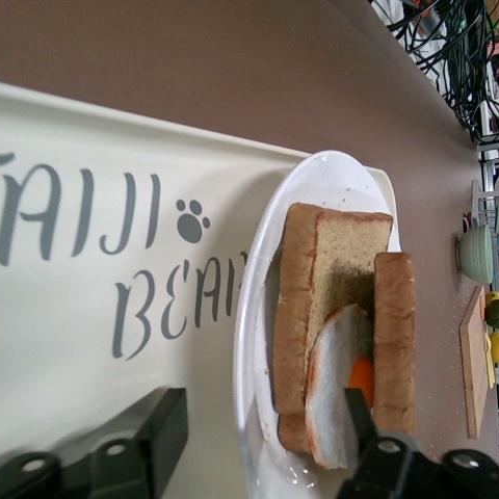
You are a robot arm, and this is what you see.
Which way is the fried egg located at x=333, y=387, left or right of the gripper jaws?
The answer is right.
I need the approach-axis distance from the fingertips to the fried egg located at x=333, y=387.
That'd be 4.7 centimeters.
